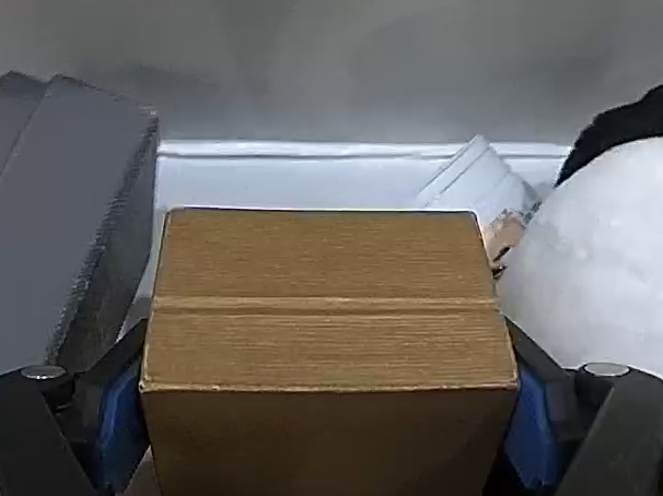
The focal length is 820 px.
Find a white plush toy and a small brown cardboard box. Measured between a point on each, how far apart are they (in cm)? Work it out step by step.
White plush toy: at (662, 258), depth ≈ 15.1 cm
Small brown cardboard box: at (327, 361), depth ≈ 11.5 cm
Difference across the image ≈ 6.7 cm
Depth difference = 15.1 − 11.5 = 3.6 cm
Straight-line distance = √(difference across the image² + depth difference²) = √(6.7² + 3.6²) = 7.6 cm
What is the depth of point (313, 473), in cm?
12.2
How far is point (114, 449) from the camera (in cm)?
10.3
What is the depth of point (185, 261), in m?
0.13
